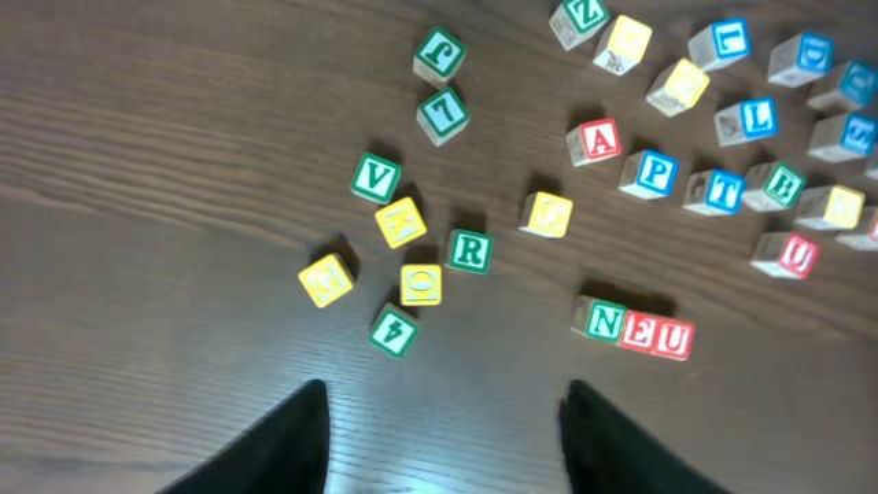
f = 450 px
- the yellow-edged block located at <419, 275> width: 1.2 inches.
- true width of the yellow block located at <401, 224>: 1.2 inches.
